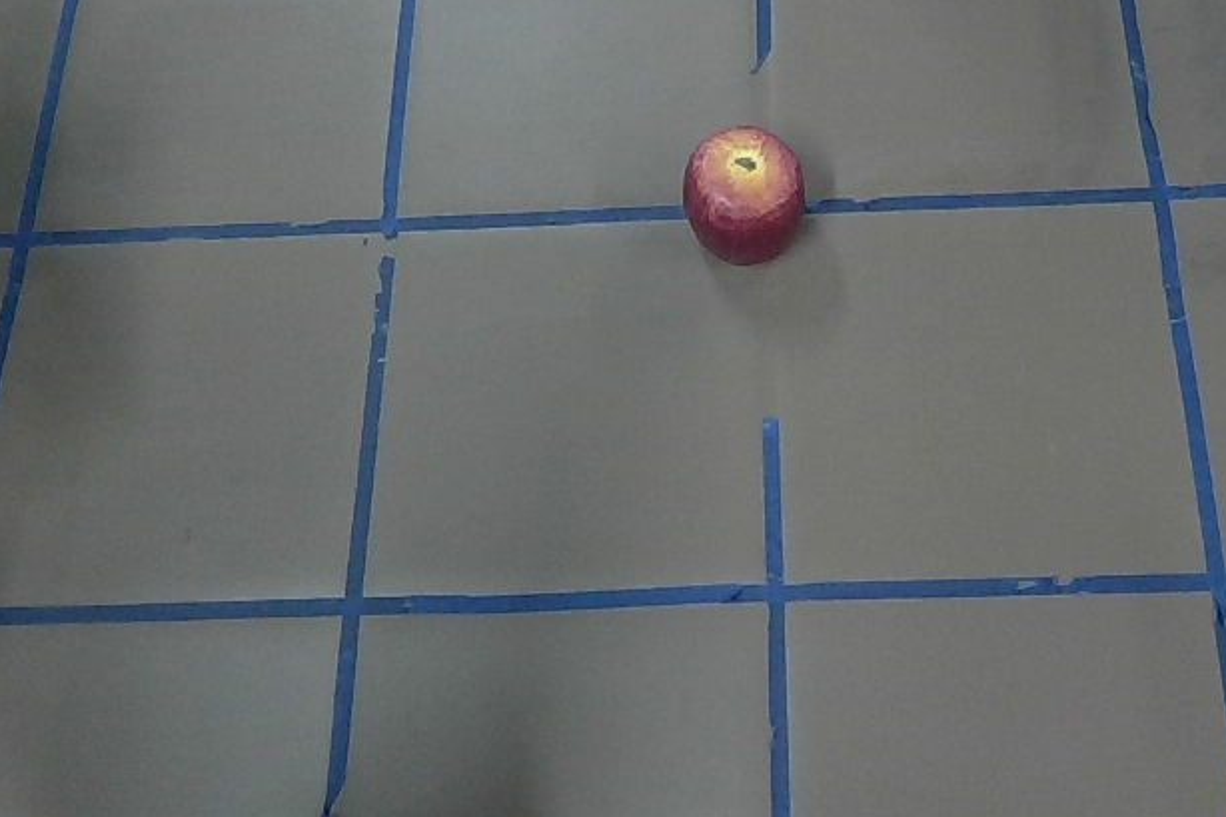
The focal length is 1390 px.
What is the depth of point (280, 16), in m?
0.97
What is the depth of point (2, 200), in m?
0.91
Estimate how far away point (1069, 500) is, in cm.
79.8
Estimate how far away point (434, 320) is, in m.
0.87
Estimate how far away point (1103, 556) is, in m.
0.78
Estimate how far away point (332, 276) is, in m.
0.88
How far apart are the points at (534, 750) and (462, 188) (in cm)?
34.8
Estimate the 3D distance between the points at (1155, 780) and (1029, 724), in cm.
7.0
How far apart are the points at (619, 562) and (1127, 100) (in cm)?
43.3
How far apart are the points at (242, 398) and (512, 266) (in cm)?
18.2
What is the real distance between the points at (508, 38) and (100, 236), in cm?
29.2
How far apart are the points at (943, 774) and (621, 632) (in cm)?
18.9
